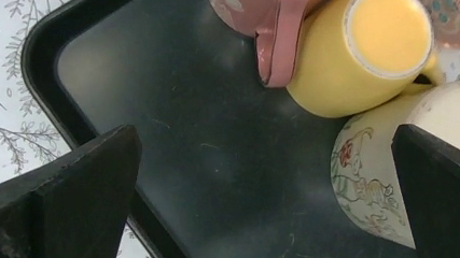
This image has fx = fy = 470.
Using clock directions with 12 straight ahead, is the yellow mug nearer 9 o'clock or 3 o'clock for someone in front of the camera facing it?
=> 9 o'clock
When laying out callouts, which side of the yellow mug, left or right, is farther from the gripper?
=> right
